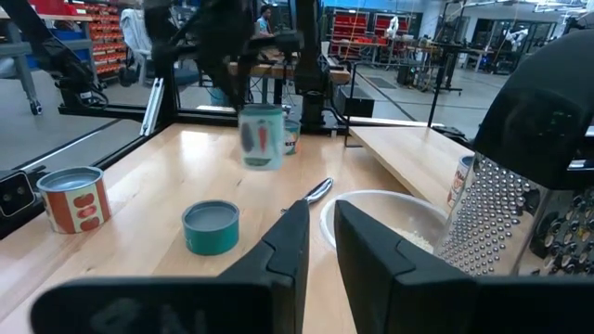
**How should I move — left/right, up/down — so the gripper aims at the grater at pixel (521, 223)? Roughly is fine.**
right 5 in, down 1 in

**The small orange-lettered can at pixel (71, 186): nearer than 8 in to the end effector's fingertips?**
no

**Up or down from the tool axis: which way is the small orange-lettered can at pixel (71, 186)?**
down

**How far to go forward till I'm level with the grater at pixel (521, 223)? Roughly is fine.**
2 in

